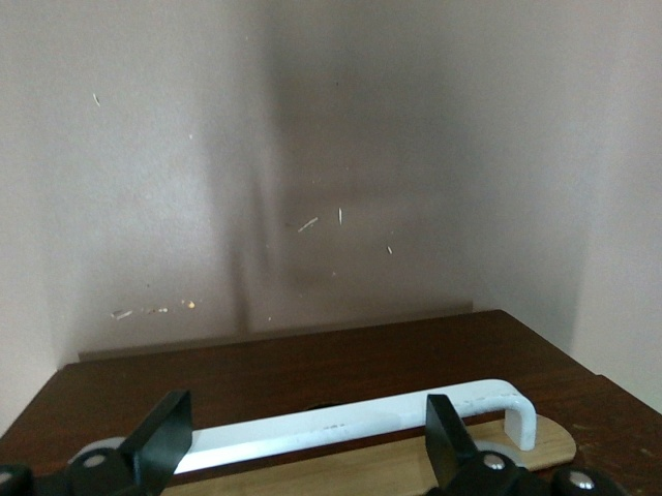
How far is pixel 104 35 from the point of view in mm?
229

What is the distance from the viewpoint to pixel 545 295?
13.60 inches

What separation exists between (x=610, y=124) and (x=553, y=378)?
0.687 ft

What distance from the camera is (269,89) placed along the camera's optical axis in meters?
0.26

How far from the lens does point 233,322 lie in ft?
0.96

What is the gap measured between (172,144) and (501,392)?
0.767 ft

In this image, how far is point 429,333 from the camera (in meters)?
0.30

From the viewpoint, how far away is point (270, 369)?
0.842ft

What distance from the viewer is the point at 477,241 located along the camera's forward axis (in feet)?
1.04

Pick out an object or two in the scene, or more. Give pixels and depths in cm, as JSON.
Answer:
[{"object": "handle", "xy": [361, 422], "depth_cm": 17.2}]

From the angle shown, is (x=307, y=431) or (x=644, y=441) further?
(x=644, y=441)

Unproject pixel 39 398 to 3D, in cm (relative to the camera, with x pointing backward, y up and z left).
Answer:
(-23.7, -8.7, 17.5)

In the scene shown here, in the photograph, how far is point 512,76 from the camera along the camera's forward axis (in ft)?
0.94

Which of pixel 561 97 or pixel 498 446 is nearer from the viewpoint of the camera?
pixel 498 446

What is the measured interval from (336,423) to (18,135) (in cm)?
24.3

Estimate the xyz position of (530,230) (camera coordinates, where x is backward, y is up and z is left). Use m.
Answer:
(-0.324, 0.018, -0.159)

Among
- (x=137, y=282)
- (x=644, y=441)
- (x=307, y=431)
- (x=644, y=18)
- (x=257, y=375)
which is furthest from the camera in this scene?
(x=644, y=18)
